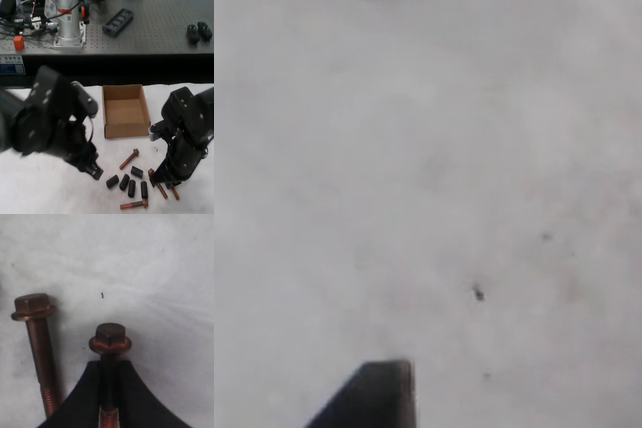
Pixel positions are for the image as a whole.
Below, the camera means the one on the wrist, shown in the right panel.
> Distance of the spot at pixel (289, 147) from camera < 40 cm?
Yep
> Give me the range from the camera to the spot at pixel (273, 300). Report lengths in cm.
The z-distance from the camera to the spot at pixel (273, 300) is 24 cm.
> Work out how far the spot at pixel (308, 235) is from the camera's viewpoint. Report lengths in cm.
The z-distance from the camera to the spot at pixel (308, 235) is 24 cm.
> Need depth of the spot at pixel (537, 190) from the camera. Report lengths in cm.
Along the camera's viewing axis, the spot at pixel (537, 190) is 23 cm out.
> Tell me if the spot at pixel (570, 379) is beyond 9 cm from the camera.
Yep
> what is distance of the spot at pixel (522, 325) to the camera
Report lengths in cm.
The spot at pixel (522, 325) appears at a camera distance of 23 cm.
